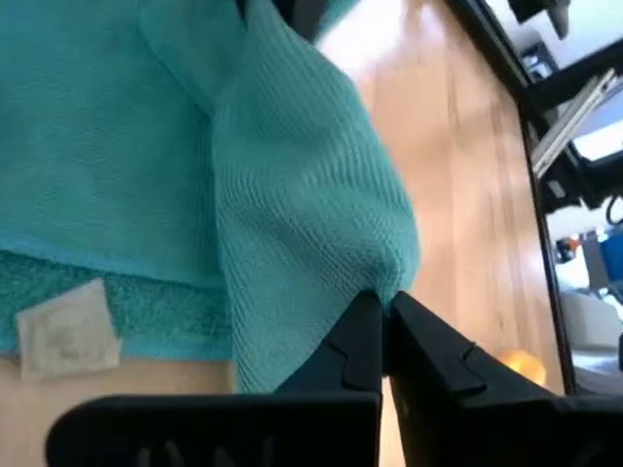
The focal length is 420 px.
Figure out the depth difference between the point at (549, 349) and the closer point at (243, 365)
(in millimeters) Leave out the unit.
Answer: 238
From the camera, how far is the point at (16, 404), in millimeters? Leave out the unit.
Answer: 100
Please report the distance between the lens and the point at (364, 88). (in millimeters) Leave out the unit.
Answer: 260
